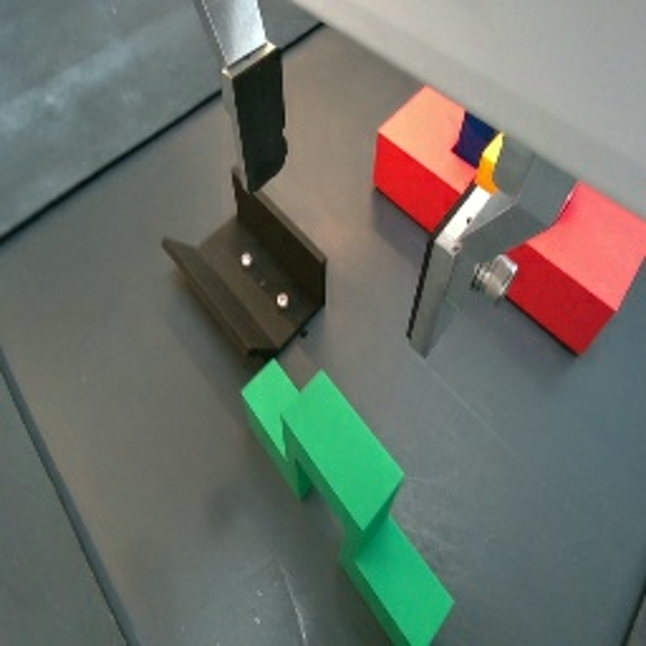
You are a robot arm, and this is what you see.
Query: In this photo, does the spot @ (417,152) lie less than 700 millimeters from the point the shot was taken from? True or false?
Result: True.
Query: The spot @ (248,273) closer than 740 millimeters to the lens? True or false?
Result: True.
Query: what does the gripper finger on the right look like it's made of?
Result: It looks like it's mostly metal.
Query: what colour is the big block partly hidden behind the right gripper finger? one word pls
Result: Red
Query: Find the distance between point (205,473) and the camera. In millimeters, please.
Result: 296 millimeters.
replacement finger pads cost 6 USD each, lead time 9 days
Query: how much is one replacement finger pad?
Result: One replacement finger pad costs 6 USD.
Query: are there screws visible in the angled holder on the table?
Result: Yes, two shiny screw heads are visible in it.
